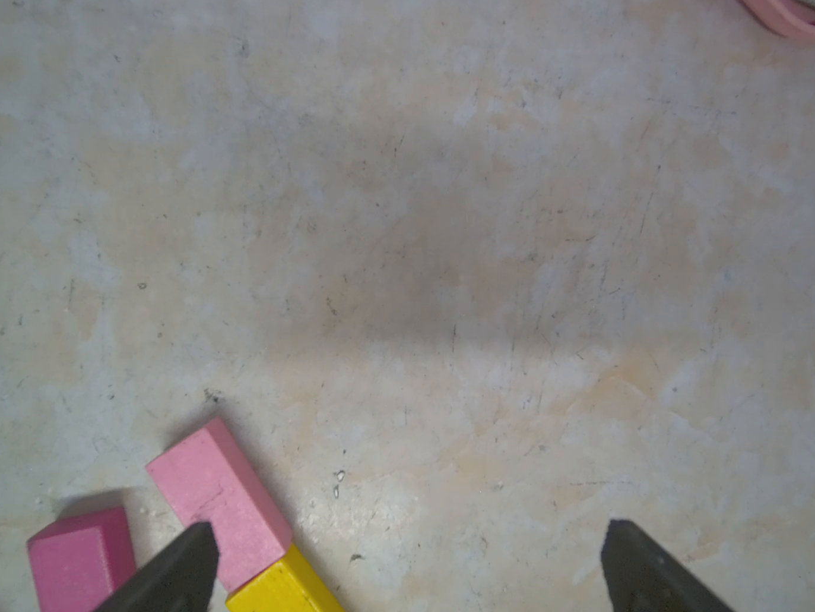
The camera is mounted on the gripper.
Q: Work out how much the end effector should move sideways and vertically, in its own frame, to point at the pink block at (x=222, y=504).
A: 3.0 inches left and 2.1 inches down.
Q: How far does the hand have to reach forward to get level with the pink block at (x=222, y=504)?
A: 1.7 inches.
